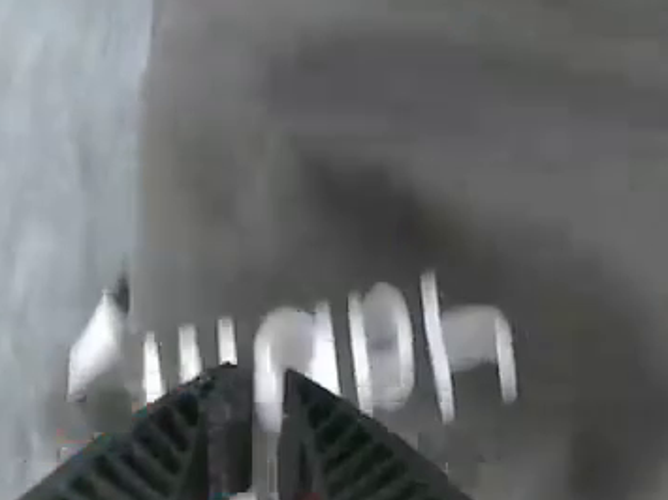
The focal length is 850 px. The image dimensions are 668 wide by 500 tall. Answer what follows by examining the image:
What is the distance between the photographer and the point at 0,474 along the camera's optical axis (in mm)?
229

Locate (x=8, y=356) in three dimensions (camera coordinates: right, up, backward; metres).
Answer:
(-0.085, -0.028, -0.220)

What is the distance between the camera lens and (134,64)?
7.99 inches

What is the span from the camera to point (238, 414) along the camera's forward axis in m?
0.12

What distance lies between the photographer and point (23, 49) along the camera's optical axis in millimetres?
199

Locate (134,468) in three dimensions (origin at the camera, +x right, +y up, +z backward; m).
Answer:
(-0.025, -0.028, -0.108)

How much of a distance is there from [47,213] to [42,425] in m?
0.06

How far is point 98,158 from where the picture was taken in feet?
0.68

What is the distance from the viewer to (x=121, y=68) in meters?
0.20

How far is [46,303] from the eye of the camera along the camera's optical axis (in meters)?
0.22

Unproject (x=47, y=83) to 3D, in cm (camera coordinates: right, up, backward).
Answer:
(-6.8, 4.0, -20.2)

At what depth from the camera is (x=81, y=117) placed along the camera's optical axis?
0.20 meters

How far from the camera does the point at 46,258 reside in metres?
0.21
